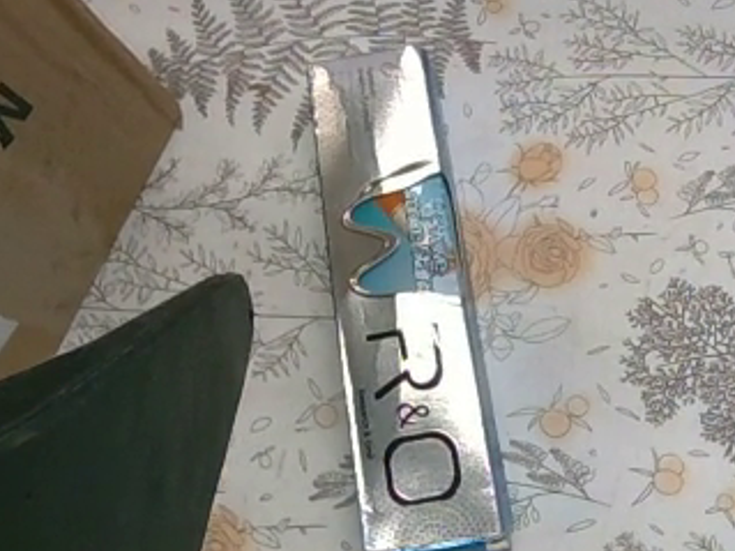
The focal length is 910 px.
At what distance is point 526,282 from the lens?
1.197 feet

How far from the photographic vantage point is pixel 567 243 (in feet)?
1.198

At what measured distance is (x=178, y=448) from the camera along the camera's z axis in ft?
0.414

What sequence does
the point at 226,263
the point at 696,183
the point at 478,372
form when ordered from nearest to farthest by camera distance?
the point at 478,372 < the point at 696,183 < the point at 226,263

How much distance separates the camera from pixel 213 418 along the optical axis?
13.9 cm

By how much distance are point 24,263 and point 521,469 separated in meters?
0.196

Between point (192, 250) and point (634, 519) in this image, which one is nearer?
point (634, 519)

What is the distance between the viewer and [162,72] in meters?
0.411

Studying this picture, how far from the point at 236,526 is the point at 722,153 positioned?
0.244 meters

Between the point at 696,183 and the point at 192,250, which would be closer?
the point at 696,183

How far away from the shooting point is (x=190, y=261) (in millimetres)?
389

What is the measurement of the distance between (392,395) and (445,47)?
6.30 inches

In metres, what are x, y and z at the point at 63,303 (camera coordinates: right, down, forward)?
(-0.117, 0.010, 0.375)

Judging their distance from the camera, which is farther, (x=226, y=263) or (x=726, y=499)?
(x=226, y=263)

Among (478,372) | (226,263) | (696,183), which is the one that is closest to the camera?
(478,372)

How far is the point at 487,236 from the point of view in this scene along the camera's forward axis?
0.371 m

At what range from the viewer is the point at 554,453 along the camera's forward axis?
0.349m

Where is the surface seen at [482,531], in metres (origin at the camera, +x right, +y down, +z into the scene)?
(0.039, 0.085, 0.309)

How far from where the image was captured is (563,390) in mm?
353

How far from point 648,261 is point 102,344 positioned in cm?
28.1

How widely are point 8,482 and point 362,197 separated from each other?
260 millimetres

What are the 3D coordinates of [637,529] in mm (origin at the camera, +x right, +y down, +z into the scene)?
(101, 95, 338)

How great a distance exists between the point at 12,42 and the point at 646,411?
25.5 centimetres
